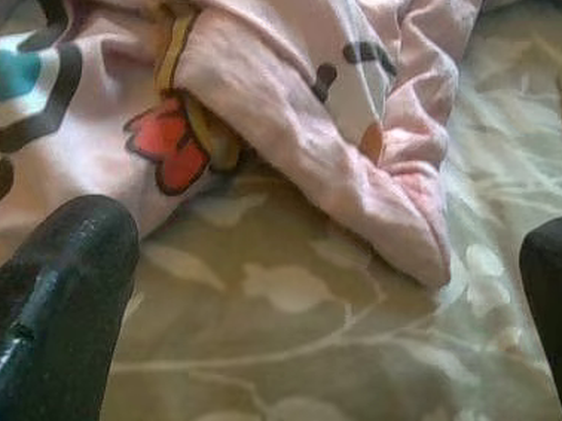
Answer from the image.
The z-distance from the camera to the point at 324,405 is 27.0 cm.
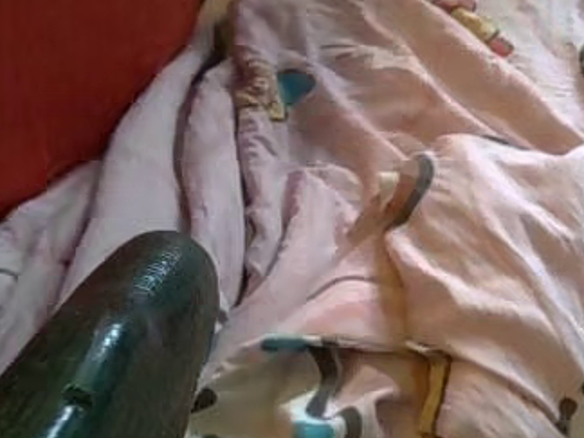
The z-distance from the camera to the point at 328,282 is 44.9 cm.
